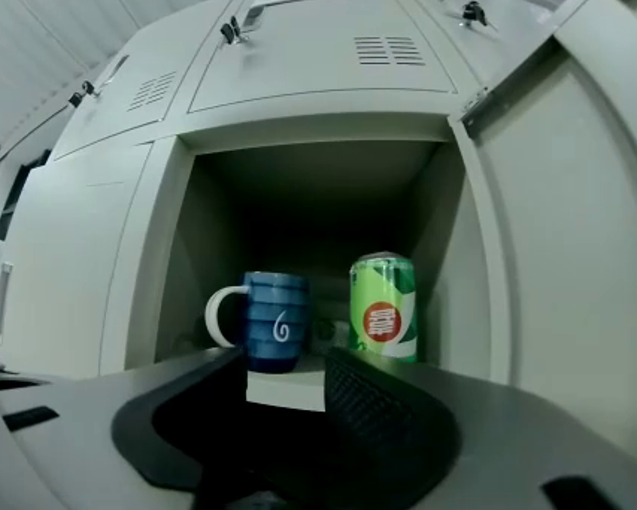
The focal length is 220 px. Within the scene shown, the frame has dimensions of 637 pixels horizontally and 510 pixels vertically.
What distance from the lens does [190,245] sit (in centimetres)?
24.5

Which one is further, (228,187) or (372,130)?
(228,187)

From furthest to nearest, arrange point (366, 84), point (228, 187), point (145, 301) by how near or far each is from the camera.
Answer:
point (228, 187), point (366, 84), point (145, 301)

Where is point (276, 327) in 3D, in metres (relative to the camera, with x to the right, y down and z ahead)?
(-0.035, 0.064, 0.191)

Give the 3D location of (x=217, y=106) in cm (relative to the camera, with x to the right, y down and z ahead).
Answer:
(-9.4, -14.1, 17.3)

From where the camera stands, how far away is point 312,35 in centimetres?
19.3

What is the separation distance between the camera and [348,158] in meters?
0.254

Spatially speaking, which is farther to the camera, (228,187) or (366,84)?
(228,187)

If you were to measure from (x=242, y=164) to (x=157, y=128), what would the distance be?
0.116 m

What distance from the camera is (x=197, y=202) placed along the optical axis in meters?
0.257

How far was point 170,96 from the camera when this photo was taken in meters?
0.186

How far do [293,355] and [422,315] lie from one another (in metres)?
0.173

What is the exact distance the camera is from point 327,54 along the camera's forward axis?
0.180 m

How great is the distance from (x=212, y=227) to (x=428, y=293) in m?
0.298

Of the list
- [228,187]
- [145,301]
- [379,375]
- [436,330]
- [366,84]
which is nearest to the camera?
[379,375]

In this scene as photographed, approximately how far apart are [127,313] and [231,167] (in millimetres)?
222

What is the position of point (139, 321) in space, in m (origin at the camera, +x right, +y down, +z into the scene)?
(-0.132, 0.054, 0.136)

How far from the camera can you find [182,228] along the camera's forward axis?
0.756ft

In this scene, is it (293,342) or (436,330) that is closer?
(293,342)

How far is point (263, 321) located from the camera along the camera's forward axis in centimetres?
19.0

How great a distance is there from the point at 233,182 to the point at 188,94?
0.477 feet

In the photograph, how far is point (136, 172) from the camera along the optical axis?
0.527 feet

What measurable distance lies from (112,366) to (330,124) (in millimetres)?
257
